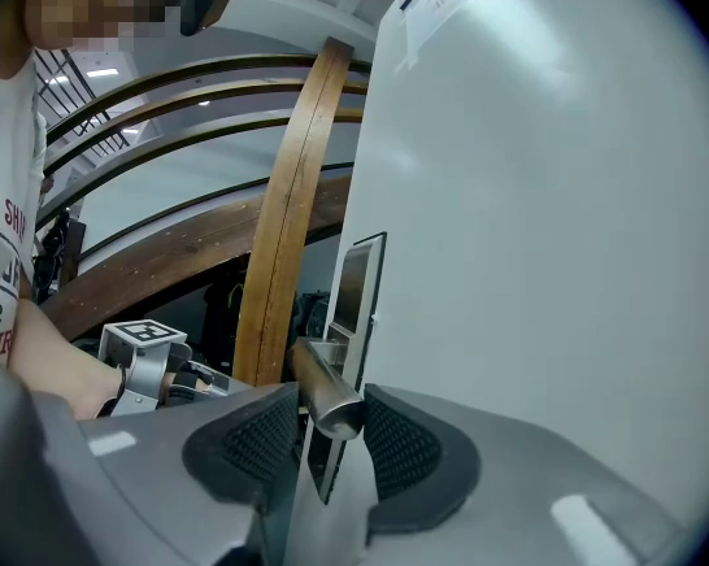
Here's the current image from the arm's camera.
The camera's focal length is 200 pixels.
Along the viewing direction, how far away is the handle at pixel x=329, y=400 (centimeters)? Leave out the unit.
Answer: 9.7
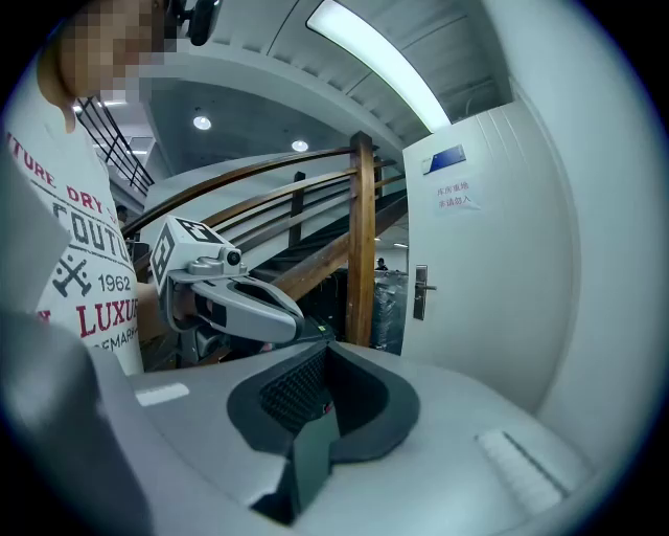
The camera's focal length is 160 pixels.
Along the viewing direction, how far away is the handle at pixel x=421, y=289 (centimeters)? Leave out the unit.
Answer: 90.2
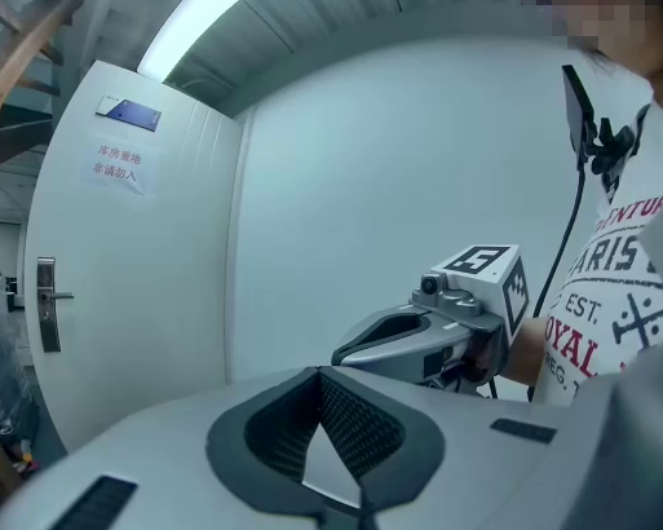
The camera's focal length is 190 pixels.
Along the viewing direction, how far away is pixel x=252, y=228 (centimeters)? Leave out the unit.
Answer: 91.2
